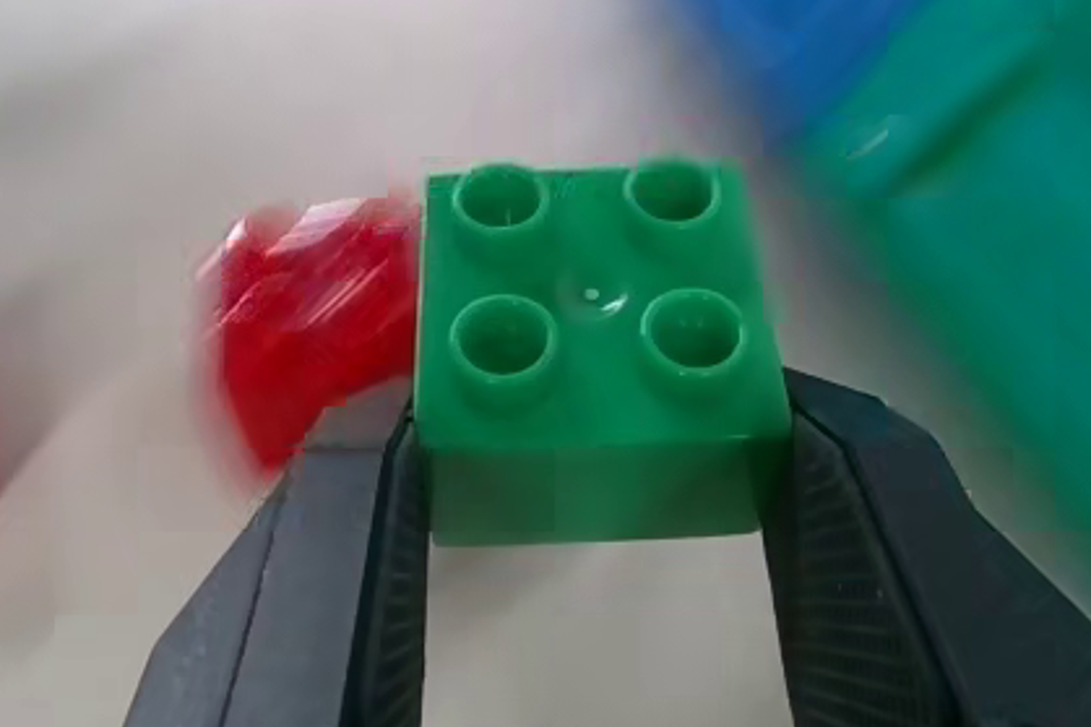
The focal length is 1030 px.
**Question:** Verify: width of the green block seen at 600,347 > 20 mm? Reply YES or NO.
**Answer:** YES

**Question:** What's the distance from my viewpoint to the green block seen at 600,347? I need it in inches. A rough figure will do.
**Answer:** 3 in

